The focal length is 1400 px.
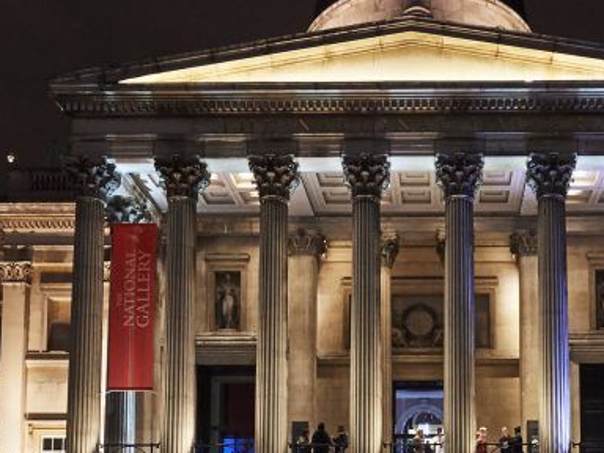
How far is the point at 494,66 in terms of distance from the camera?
38.4 metres

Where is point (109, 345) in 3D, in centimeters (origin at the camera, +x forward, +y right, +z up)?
(3633, -493, -306)

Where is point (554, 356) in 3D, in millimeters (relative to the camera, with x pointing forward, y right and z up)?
(35715, 6514, -3338)

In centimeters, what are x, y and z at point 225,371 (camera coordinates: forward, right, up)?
(4570, -247, -474)

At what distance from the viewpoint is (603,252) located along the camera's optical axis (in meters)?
45.5

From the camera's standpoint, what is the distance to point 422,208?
149 feet

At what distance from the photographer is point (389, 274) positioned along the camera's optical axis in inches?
1768

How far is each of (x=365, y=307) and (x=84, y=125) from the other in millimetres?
9155

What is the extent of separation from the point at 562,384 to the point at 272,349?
7573 mm

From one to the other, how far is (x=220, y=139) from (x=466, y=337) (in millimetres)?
8564

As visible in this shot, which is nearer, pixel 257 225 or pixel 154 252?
pixel 154 252

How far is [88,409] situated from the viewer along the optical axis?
3676 centimetres

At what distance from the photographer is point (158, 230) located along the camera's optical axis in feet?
127

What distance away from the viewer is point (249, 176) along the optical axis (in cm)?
4165

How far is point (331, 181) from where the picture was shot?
4205 centimetres

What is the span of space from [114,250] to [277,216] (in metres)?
4.41

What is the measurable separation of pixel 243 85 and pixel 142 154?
332 cm

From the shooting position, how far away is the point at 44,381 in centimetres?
5030

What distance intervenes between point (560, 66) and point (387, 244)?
9266 mm

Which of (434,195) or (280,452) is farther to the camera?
(434,195)

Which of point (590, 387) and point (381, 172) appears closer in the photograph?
point (381, 172)
